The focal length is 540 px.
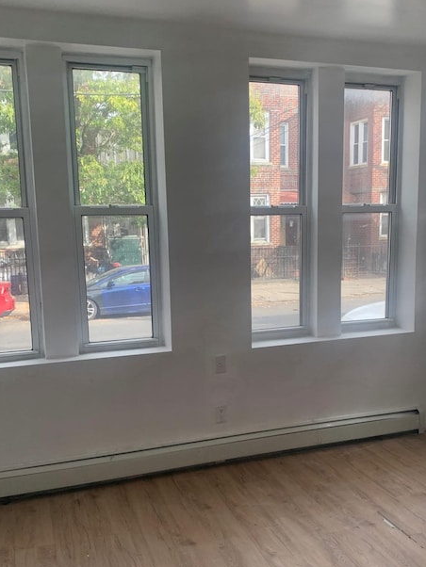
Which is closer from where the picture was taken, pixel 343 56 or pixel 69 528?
pixel 69 528

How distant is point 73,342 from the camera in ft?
10.4

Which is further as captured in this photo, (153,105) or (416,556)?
(153,105)

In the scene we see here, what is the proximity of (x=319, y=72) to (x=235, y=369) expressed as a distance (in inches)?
77.7

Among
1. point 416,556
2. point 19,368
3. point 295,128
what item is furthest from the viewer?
point 295,128

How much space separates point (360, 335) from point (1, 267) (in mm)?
2347

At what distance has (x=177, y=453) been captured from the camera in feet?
10.7

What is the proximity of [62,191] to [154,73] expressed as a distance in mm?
886

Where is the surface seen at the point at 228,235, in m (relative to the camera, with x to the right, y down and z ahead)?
(0.10, -0.29, 3.33)

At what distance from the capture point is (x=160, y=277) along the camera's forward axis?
11.0ft

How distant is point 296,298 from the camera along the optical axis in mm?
3678

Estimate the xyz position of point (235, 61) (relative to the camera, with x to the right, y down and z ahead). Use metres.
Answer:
(0.13, -1.31, 3.24)

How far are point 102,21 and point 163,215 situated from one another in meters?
1.09

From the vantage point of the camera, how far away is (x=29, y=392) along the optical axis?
3057mm

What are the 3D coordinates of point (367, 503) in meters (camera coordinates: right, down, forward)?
(0.84, 1.21, 2.88)

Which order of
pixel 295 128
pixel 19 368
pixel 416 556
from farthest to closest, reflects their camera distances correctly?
1. pixel 295 128
2. pixel 19 368
3. pixel 416 556

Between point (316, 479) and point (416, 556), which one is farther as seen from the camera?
point (316, 479)

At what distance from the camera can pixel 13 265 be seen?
312 cm

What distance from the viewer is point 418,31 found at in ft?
10.8

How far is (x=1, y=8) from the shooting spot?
283 cm

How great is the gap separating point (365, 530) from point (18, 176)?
8.69ft

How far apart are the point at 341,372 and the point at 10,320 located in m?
2.15

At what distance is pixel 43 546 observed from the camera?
257 centimetres
